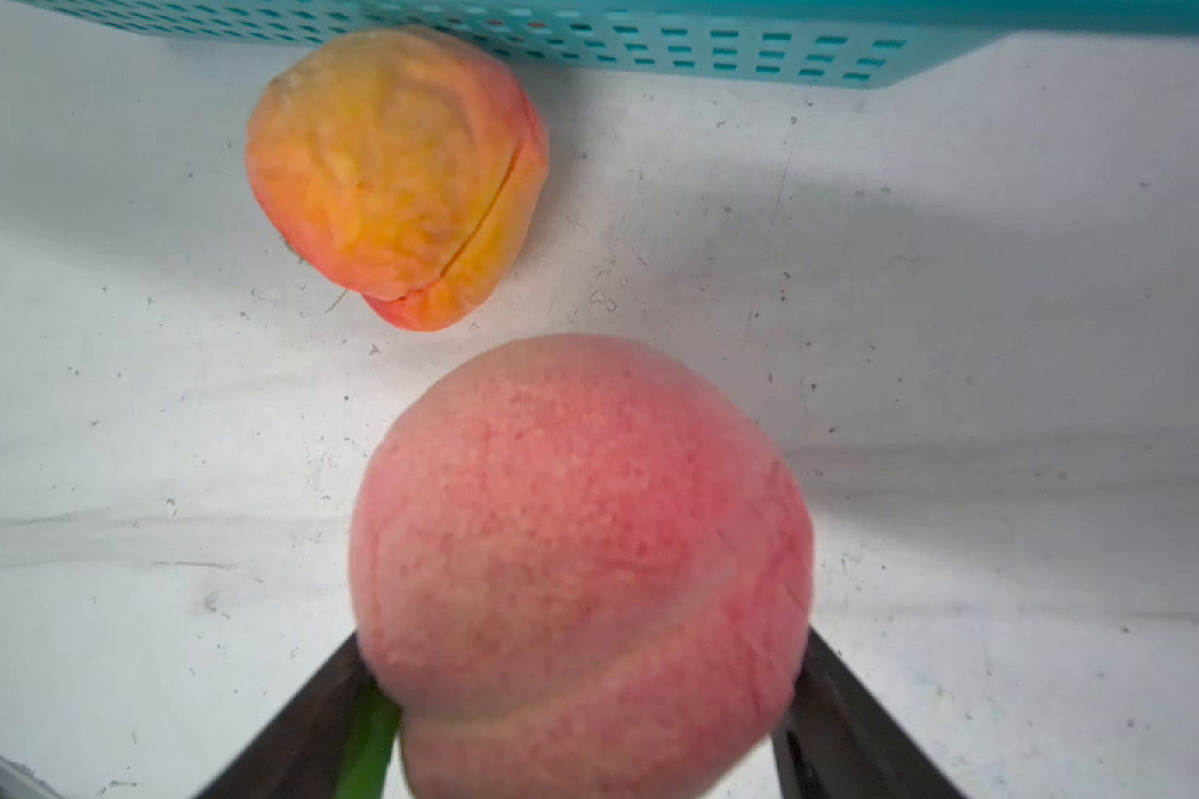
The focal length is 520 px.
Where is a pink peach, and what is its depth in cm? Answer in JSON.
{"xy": [580, 567], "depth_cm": 6.8}
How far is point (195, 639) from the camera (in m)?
0.206
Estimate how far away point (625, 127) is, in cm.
16.2
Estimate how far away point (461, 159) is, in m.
0.122
